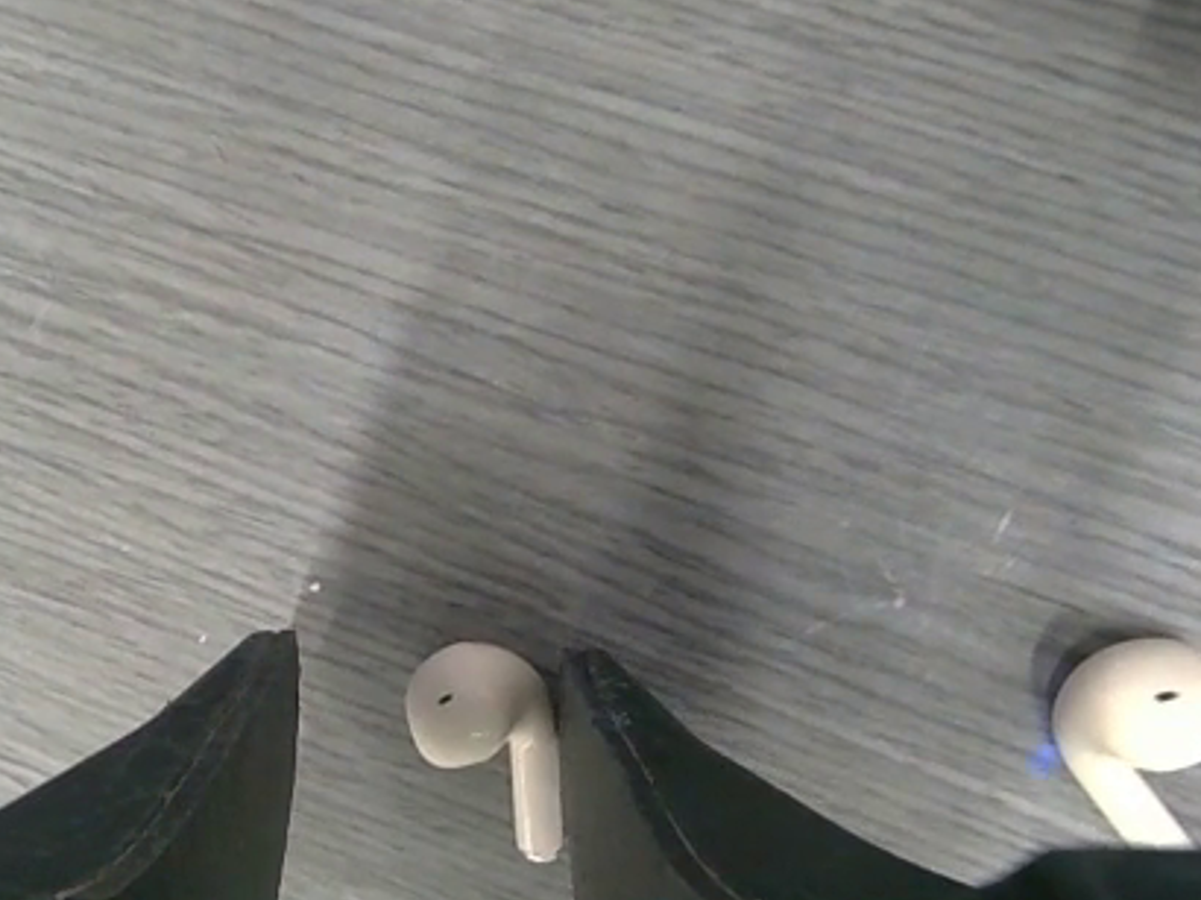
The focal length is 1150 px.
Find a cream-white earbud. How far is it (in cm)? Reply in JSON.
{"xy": [1146, 705], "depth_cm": 12.8}
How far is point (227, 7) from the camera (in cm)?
14.7
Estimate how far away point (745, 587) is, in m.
0.145
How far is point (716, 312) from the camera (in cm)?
14.1
